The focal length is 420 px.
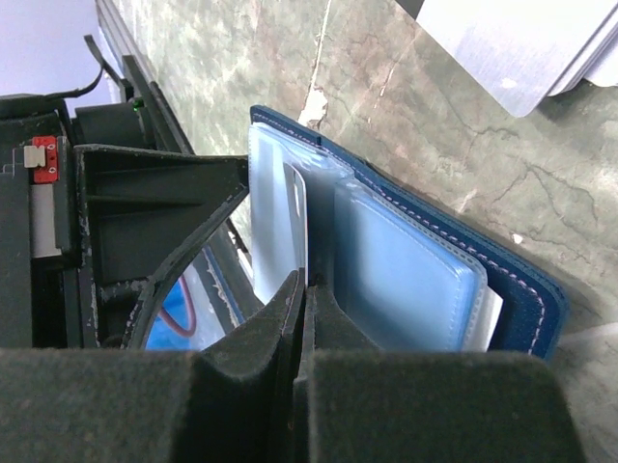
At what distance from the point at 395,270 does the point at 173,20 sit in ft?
0.851

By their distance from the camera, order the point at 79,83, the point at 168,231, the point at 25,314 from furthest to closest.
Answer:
the point at 79,83 → the point at 168,231 → the point at 25,314

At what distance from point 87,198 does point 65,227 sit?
0.019 meters

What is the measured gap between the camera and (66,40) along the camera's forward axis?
59.4 cm

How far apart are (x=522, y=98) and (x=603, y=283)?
0.039 m

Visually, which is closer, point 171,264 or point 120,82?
point 171,264

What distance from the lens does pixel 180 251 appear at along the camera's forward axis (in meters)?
0.180

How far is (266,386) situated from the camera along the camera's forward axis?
51 millimetres

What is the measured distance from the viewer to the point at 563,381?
0.091m

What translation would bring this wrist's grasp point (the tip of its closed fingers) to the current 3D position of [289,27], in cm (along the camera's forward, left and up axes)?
(0.7, 0.7, 9.5)

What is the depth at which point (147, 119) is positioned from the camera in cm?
38.6

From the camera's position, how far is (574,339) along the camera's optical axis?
0.086 m

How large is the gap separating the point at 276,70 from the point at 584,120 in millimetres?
127

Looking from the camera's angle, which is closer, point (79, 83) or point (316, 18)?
point (316, 18)

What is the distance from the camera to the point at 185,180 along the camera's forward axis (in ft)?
0.650

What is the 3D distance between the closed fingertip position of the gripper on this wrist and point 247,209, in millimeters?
111

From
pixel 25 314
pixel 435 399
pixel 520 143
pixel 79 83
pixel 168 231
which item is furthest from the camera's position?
pixel 79 83

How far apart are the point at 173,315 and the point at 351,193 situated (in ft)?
1.425

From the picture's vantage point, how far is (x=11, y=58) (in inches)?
22.69

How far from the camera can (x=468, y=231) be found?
0.102 metres

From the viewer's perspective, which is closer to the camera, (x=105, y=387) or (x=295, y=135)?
(x=105, y=387)

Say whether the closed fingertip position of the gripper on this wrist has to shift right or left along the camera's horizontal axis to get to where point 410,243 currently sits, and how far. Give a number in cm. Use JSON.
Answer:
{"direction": "right", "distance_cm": 2.8}

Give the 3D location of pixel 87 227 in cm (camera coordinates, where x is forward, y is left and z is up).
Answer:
(16.4, 8.5, 0.2)

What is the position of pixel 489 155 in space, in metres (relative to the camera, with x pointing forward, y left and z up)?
(0.094, -0.041, 0.017)

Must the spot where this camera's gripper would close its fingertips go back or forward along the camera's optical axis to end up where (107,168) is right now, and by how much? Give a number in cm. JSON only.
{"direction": "forward", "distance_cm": 3.7}

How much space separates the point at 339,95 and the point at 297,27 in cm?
3.5

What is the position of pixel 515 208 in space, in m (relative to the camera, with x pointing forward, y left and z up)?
(0.091, -0.046, 0.005)
